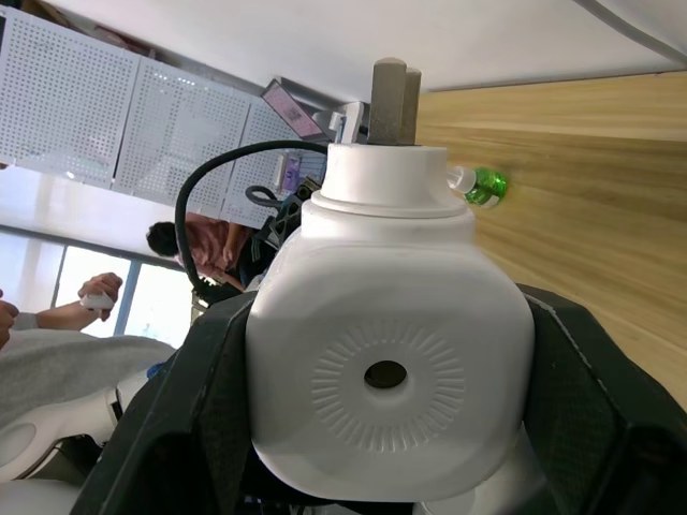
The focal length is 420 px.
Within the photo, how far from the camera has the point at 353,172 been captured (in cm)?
8.0

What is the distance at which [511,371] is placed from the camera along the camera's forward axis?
0.079 metres

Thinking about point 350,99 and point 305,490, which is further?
point 350,99

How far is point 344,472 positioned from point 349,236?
4.8 cm

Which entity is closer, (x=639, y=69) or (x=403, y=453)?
(x=403, y=453)

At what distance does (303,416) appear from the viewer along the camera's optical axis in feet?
0.269

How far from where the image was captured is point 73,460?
1.050 feet

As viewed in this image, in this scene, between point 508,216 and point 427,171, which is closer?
point 427,171

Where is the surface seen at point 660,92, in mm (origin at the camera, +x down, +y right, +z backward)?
(-130, 246, -320)

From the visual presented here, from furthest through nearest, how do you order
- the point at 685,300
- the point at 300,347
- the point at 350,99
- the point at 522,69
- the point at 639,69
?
the point at 350,99 > the point at 522,69 > the point at 639,69 > the point at 685,300 > the point at 300,347

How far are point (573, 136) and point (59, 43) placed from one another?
4.790 ft

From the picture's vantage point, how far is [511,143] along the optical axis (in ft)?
1.518

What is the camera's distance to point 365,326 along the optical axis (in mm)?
77

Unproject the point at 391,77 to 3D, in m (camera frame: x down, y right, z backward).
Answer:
(-0.035, 0.009, -0.081)

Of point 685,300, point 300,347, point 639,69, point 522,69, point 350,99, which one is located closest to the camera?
point 300,347

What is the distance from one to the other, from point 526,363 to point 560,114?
40.7cm

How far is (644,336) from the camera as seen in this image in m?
0.287

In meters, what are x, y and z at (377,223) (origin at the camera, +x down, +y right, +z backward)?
(-0.007, 0.006, -0.079)

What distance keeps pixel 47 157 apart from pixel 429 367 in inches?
63.42

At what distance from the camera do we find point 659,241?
11.58 inches

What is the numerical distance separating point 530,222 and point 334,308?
38.3cm

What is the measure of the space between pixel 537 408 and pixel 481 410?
0.035ft

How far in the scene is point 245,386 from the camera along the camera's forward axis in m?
0.081
